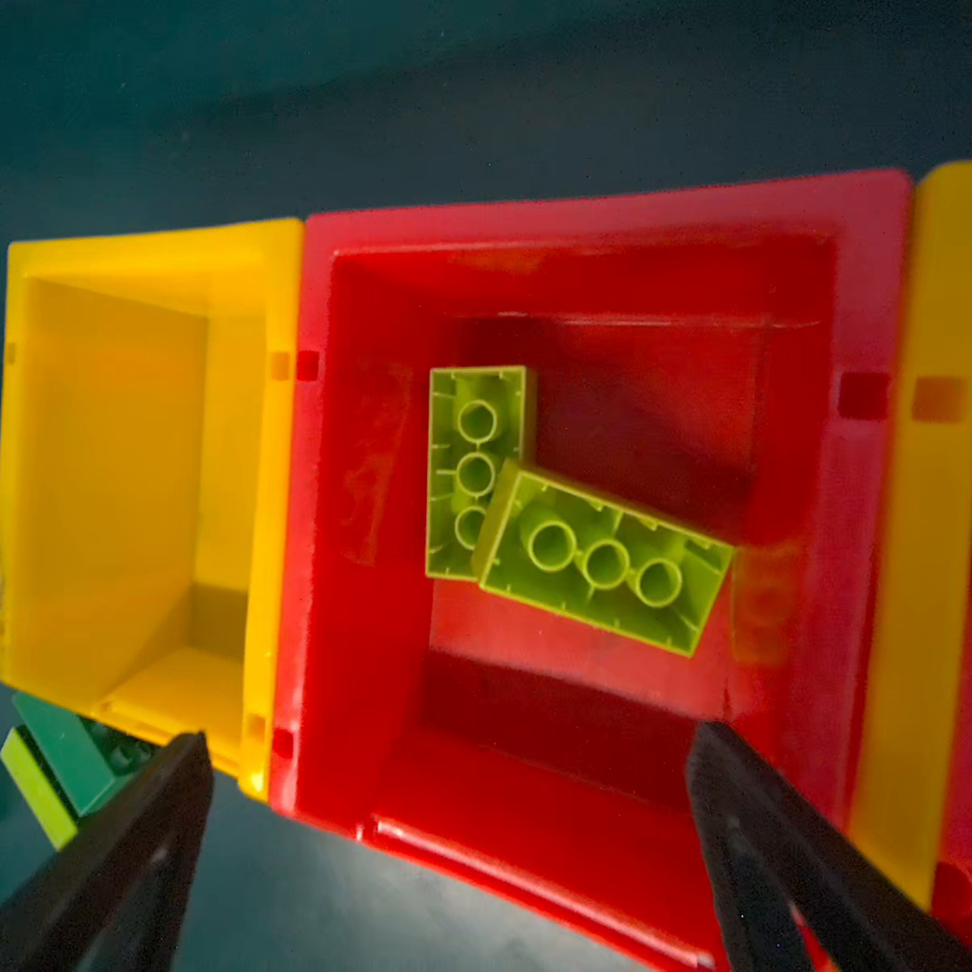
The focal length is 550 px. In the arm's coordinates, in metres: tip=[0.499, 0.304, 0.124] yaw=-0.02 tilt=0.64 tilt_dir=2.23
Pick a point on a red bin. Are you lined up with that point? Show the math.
Red bin: pixel (373, 590)
Where the gripper would land, going straight down: (545, 614)
Offset right in the picture ~ -0.040 m
Offset up in the picture ~ 0.013 m
Picture right, in the arm's axes = (cos(yaw), sin(yaw)) = (cos(-0.02), sin(-0.02)) = (1.000, -0.020)
Picture up, in the arm's axes = (-sin(yaw), cos(yaw)) = (0.020, 1.000)
Move = offset right * picture right + offset up * picture up = -0.040 * (1.000, -0.020) + 0.013 * (0.020, 1.000) = (-0.040, 0.014) m
Target = tip + move = (0.499, 0.304) + (-0.040, 0.014) = (0.459, 0.318) m
Distance to move = sqrt((-0.040)**2 + 0.014**2) = 0.042 m
Lined up (within 0.02 m)? 0.042 >= 0.02, so no
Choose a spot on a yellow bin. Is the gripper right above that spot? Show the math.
Yellow bin: pixel (938, 590)
Where the gripper would land, going straight down: (545, 614)
Offset right in the picture ~ 0.078 m
Offset up in the picture ~ 0.030 m
Picture right, in the arm's axes = (cos(yaw), sin(yaw)) = (cos(-0.02), sin(-0.02)) = (1.000, -0.020)
Picture up, in the arm's axes = (-sin(yaw), cos(yaw)) = (0.020, 1.000)
Move = offset right * picture right + offset up * picture up = 0.078 * (1.000, -0.020) + 0.030 * (0.020, 1.000) = (0.079, 0.028) m
Target = tip + move = (0.499, 0.304) + (0.079, 0.028) = (0.578, 0.332) m
Distance to move = sqrt(0.079**2 + 0.028**2) = 0.084 m
Lined up (within 0.02 m)? 0.084 >= 0.02, so no
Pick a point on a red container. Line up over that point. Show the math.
Red container: pixel (575, 211)
Where the gripper would land, going straight down: (545, 614)
Offset right in the picture ~ 0.022 m
Offset up in the picture ~ 0.096 m
Picture right, in the arm's axes = (cos(yaw), sin(yaw)) = (cos(-0.02), sin(-0.02)) = (1.000, -0.020)
Picture up, in the arm's axes = (-sin(yaw), cos(yaw)) = (0.020, 1.000)
Move = offset right * picture right + offset up * picture up = 0.022 * (1.000, -0.020) + 0.096 * (0.020, 1.000) = (0.024, 0.096) m
Target = tip + move = (0.499, 0.304) + (0.024, 0.096) = (0.523, 0.400) m
Distance to move = sqrt(0.024**2 + 0.096**2) = 0.099 m
Lined up to begin with (within 0.02 m)? 0.099 >= 0.02, so no
